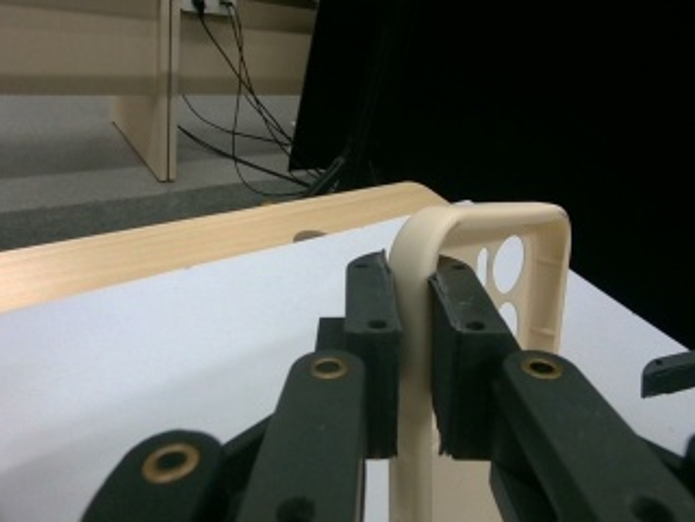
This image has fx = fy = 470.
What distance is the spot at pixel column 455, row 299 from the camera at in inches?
3.5 in
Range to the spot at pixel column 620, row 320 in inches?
19.1 in
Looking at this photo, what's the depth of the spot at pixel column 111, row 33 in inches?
54.8 in
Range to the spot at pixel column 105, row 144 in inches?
74.9 in
